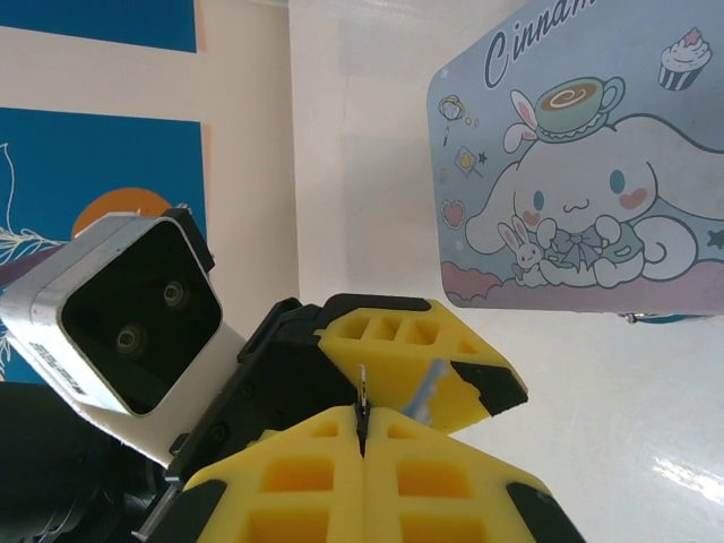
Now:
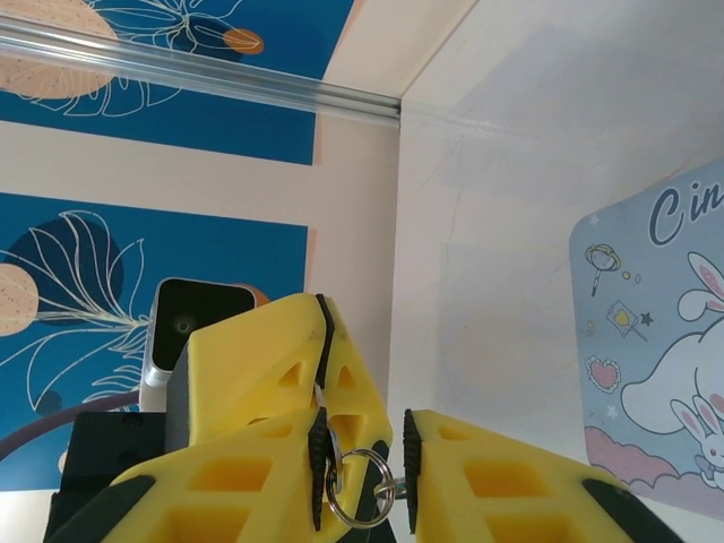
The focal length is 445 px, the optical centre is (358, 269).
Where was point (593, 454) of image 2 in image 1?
[446, 284]
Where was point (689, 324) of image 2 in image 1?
[510, 155]
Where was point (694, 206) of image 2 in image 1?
[515, 46]
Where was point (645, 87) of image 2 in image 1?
out of view
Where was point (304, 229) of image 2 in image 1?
[197, 125]
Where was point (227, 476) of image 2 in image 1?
on the gripper
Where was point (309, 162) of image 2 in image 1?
[193, 49]
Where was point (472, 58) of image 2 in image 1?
out of view
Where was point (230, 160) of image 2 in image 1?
[98, 48]
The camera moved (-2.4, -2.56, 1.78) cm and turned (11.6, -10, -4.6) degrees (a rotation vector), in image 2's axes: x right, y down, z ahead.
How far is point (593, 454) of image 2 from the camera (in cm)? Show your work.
Match in image 1: (446, 284)
Lens distortion: small
Without the rotation = (446, 284) rotated by (-11.6, 10, 4.6) degrees = (529, 391)
Parallax in x = 529 - 593 = -64 px
Pixels from centre = 529 - 358 = 171 px
Depth = (focal length * move right - pixels from centre * move ahead) / parallax = (445 * (-2.4) - 171 * 1.78) / (-64) = (-1068 - 304.38) / (-64) = -1372.38 / (-64) = 21.4 cm
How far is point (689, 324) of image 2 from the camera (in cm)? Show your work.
Match in image 1: (510, 155)
Lens distortion: small
Without the rotation = (510, 155) rotated by (-11.6, 10, 4.6) degrees = (603, 259)
Parallax in x = 603 - 689 = -86 px
Pixels from centre = 603 - 358 = 245 px
Depth = (focal length * move right - pixels from centre * move ahead) / parallax = (445 * (-2.4) - 245 * 1.78) / (-86) = (-1068 - 436.1) / (-86) = -1504.1 / (-86) = 17.5 cm
